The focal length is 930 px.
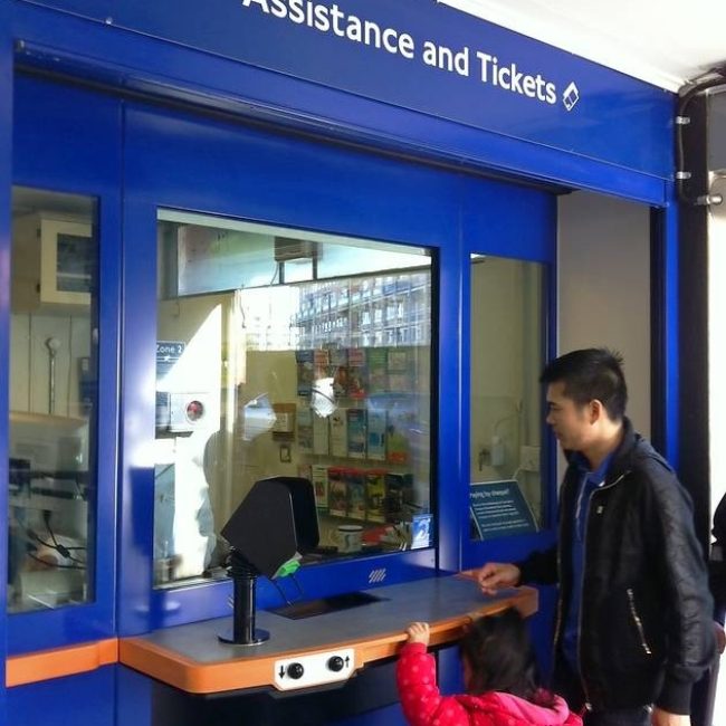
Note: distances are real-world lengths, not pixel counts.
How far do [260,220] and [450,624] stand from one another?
3.86ft

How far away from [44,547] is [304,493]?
62cm

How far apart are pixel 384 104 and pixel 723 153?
1511mm

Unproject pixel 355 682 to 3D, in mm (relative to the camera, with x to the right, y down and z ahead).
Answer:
(-21, 921, 2689)

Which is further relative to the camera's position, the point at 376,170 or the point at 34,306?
the point at 376,170

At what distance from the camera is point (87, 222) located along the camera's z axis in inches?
86.8

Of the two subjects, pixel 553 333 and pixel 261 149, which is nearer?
pixel 261 149

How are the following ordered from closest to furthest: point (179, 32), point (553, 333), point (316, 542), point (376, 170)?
point (179, 32), point (316, 542), point (376, 170), point (553, 333)

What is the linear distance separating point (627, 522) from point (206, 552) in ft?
3.56

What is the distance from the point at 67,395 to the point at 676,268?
85.2 inches

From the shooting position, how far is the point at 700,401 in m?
3.30

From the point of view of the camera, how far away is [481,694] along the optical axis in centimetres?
218

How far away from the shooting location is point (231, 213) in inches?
97.6

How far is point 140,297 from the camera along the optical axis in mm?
2266

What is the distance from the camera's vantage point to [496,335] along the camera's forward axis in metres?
3.34

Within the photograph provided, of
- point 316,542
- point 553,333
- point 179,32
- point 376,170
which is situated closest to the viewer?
point 179,32

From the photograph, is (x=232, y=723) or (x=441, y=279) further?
(x=441, y=279)

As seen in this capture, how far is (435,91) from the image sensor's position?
7.83 ft

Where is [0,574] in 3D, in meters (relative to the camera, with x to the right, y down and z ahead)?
(-0.62, 0.36, 1.60)

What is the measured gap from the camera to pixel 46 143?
213cm

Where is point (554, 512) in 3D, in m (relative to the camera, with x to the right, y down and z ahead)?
(0.72, 0.56, 3.52)

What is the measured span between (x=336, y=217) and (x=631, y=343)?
1.36 metres

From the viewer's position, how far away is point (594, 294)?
355 cm
